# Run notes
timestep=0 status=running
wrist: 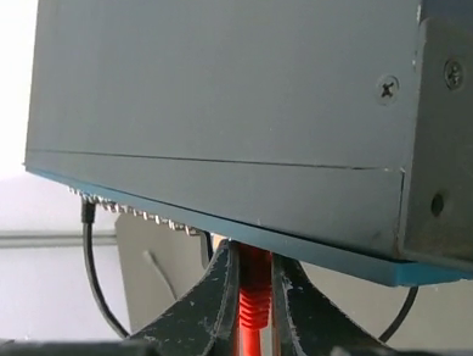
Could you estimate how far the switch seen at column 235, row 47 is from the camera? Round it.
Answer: 14cm.
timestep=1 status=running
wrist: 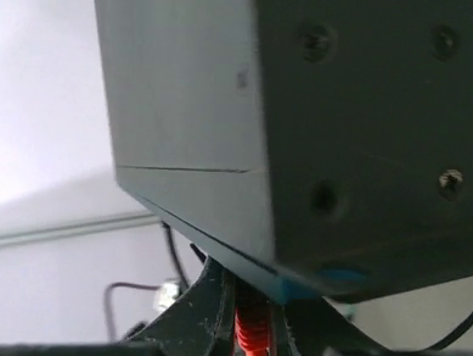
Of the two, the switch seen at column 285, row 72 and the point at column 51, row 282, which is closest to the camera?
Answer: The switch seen at column 285, row 72.
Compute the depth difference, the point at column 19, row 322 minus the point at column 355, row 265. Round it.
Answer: 99cm.
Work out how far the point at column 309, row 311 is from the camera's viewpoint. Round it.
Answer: 9cm.
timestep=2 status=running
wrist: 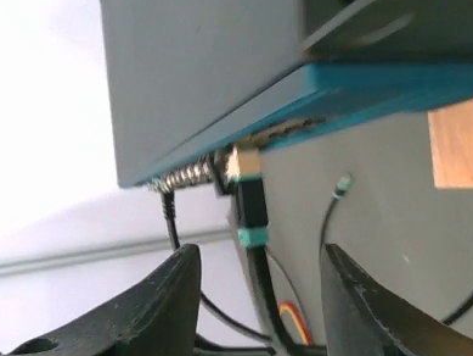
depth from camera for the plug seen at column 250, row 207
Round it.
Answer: 15cm.
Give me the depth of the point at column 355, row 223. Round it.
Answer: 65cm.
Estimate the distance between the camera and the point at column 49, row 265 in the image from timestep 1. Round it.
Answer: 114cm.
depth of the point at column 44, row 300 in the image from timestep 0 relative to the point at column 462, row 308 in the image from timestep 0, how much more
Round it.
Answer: 68cm.
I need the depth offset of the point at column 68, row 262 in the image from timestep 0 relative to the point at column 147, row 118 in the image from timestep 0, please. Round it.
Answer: 97cm.
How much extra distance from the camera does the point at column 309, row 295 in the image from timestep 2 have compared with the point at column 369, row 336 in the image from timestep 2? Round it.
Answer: 74cm.
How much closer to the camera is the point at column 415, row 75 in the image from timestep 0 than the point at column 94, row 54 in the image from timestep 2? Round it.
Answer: 63cm.
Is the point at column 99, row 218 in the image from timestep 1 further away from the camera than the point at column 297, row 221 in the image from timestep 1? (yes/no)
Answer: Yes.
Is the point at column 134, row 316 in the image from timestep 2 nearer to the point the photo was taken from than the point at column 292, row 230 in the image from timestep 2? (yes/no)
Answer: Yes.
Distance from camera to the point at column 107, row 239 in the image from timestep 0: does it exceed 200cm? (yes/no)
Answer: No.
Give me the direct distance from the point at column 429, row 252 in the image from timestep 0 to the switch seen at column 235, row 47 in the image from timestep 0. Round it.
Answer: 8cm.
